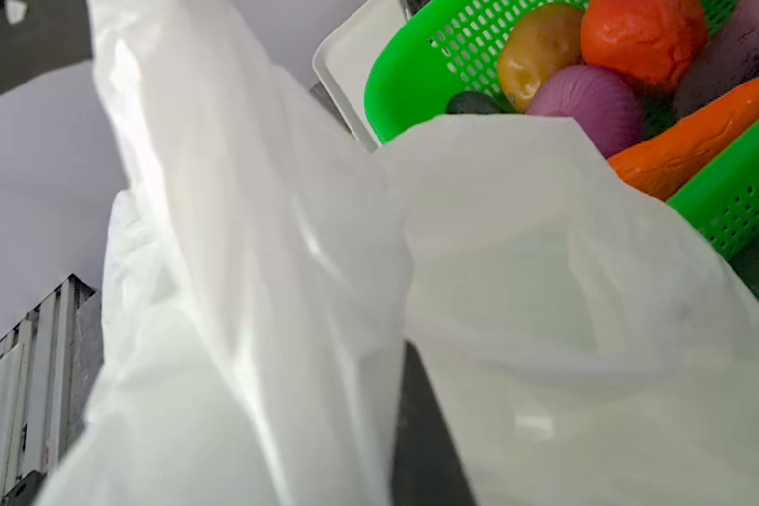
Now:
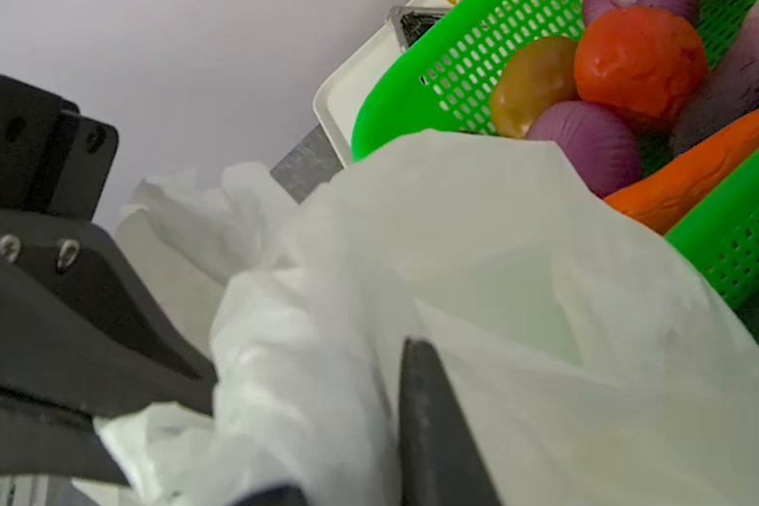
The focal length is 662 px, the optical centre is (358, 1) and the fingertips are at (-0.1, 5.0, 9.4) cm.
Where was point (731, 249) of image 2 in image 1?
[734, 203]
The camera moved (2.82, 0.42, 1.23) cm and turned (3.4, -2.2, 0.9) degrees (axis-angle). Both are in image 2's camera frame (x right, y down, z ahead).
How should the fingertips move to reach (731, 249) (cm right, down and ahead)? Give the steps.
Same point in image 1: (734, 203)
Lens distortion: small
With the camera's turn undone = (734, 203) rotated by (-3.4, 2.2, -0.9) degrees = (780, 246)
Shift in x = 780 − 731 = 49 px
Pixels from centre = 780 − 358 = 422 px
Depth = (focal length × move right − pixels from centre × move ahead) / shift = (662 × 2.82 − 422 × 1.23) / 49 = (1866.84 − 519.06) / 49 = 1347.78 / 49 = 27.5 cm
Right of the camera ≈ 15.4 cm
Down from the camera ≈ 9.7 cm
From the fingertips = (right, down, depth) − fingertips = (15.4, 9.7, 27.5) − (-0.1, 5.0, 9.4) = (15.5, 4.7, 18.1) cm
Would the fingertips close on that exact spot? no
